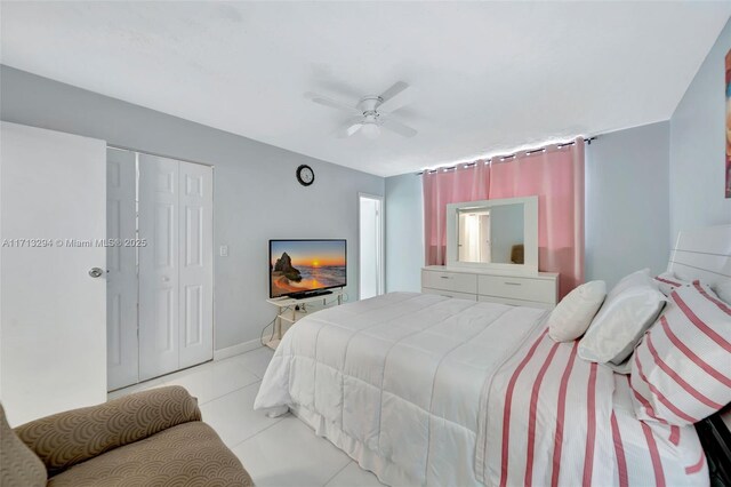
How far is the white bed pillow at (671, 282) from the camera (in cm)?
158.0
